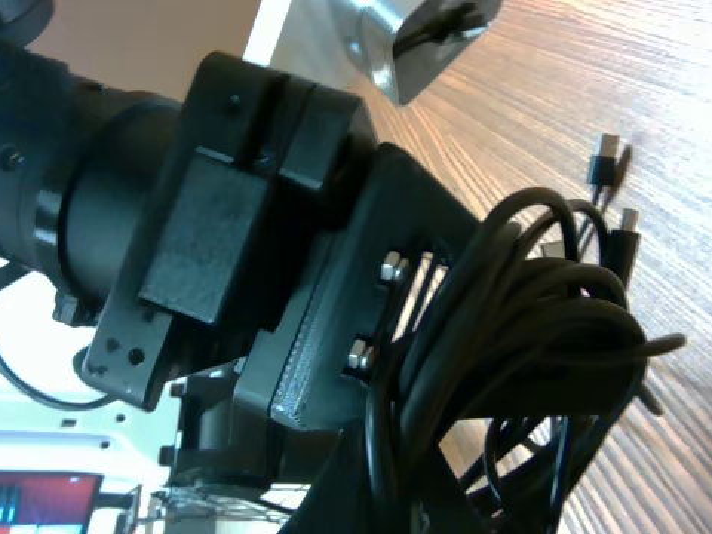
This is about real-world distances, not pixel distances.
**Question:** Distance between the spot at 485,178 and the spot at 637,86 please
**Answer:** Roughly 13 cm in a straight line.

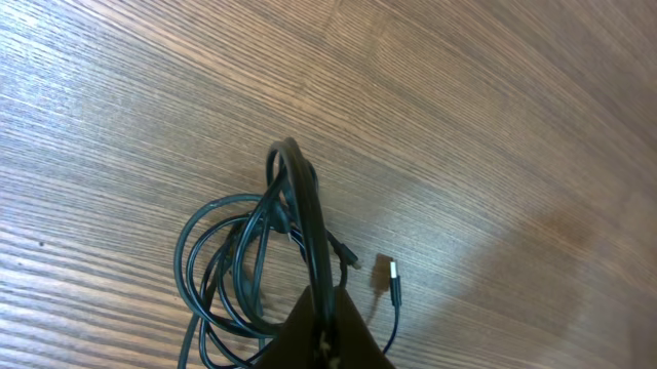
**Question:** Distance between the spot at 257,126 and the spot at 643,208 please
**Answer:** Roughly 44 cm in a straight line.

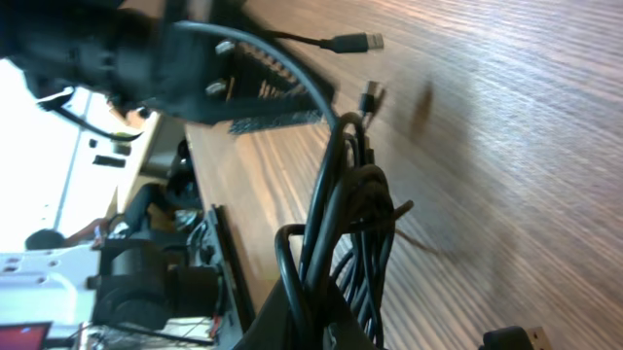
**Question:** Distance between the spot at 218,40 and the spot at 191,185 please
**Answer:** Roughly 220 cm in a straight line.

